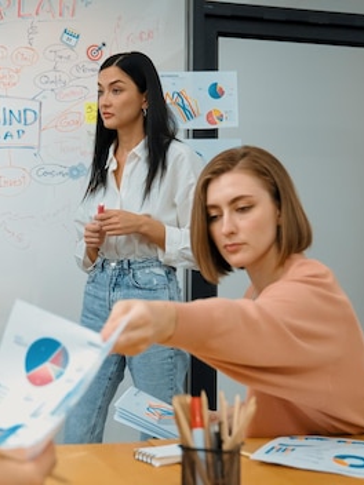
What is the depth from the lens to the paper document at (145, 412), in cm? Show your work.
Opposite edges: (114, 404), (178, 434)
Physical span parallel to the image plane: about 13.6 cm
Apparent span = sqrt((178 - 114)^2 + (434 - 404)^2) = 71 px
Focal length: about 830 px
Depth = focal length * physical span / apparent span = 830 * 13.6 / 71 = 159.0 cm
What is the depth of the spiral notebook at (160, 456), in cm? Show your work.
Opposite edges: (134, 458), (181, 453)
Physical span parallel to the image plane: about 7.1 cm
Apparent span = sqrt((181 - 134)^2 + (458 - 453)^2) = 47 px
Depth = focal length * physical span / apparent span = 830 * 7.1 / 47 = 125.4 cm
